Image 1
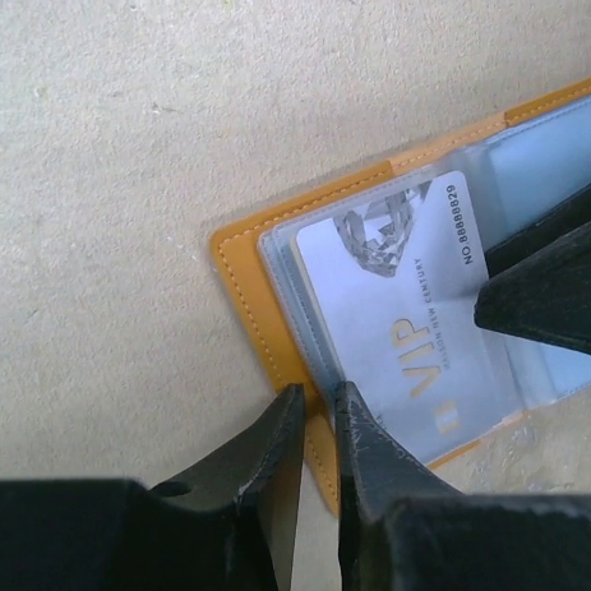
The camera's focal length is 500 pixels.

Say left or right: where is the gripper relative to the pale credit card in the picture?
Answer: left
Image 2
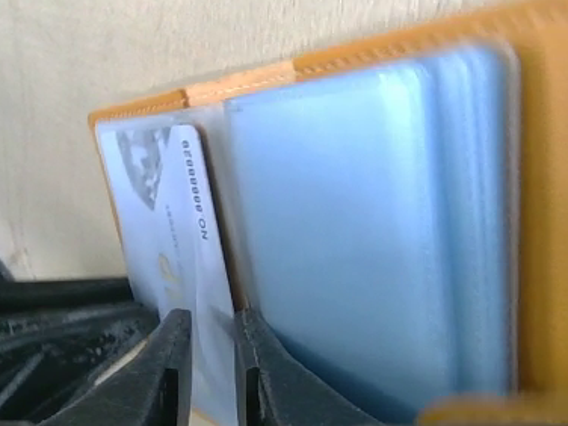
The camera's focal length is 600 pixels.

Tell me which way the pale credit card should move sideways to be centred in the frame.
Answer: right
